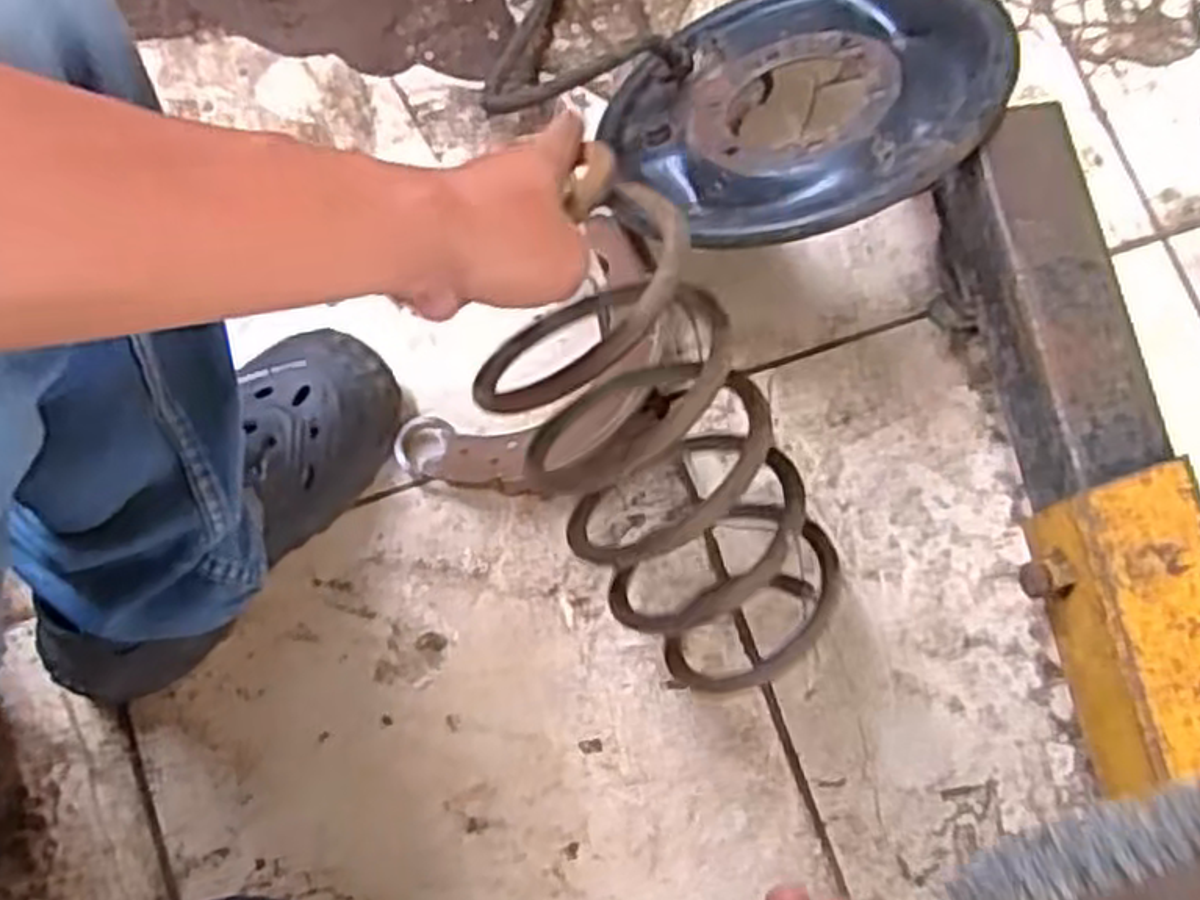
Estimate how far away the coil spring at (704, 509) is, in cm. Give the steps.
Endpoints: (576, 182), (794, 666)
True size: about 29.6 cm
Size in pixels = sqrt((794 - 576)^2 + (666 - 182)^2) = 531 px
Focal length: about 1070 px
Distance = focal length * true size / size in pixels = 1070 * 29.6 / 531 = 59.6 cm
